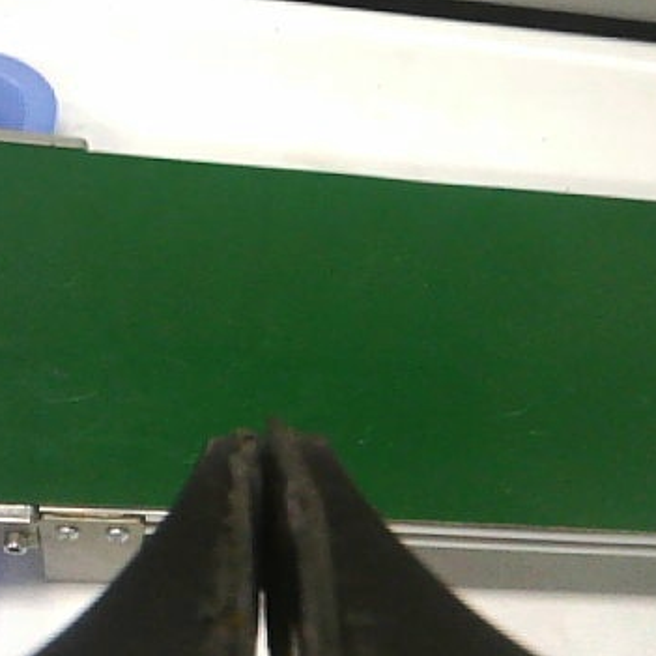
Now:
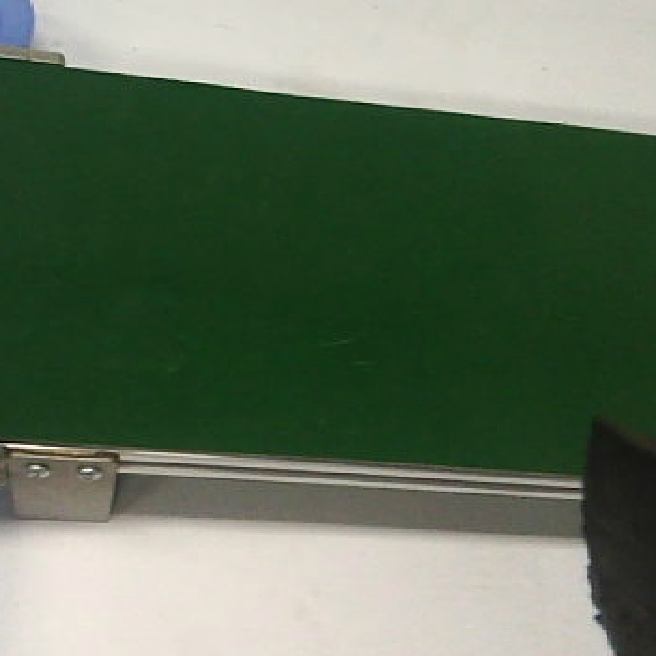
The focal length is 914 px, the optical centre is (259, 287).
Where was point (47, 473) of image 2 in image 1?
[77, 535]
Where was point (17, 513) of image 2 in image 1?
[48, 575]
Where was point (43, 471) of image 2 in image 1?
[73, 533]
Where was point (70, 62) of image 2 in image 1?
[92, 147]
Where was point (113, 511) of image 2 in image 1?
hidden
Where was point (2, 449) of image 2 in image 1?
[34, 512]
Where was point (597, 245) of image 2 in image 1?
[601, 305]
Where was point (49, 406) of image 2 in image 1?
[79, 470]
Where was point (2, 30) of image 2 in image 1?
[28, 118]
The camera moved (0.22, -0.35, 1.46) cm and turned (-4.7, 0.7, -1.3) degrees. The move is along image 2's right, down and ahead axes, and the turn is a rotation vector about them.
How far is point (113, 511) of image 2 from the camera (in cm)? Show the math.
Match in image 1: hidden, so can't triangulate
Estimated depth ≈ 33.0 cm
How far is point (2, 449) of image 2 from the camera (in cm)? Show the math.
Match in image 1: (34, 512)
Lens distortion: small
With the camera's turn undone = (34, 512) rotated by (4.7, -0.7, 1.3) degrees = (22, 429)
Disparity in x = 22 - 2 = 20 px
Pixels from centre = 22 - 259 = -237 px
Depth = (focal length · move right - pixels from centre · move ahead) / disparity = (914 · 0.22 - (-237) · 1.46) / 20 = (201.08 - (-346.02)) / 20 = 547.1 / 20 = 27.4 cm
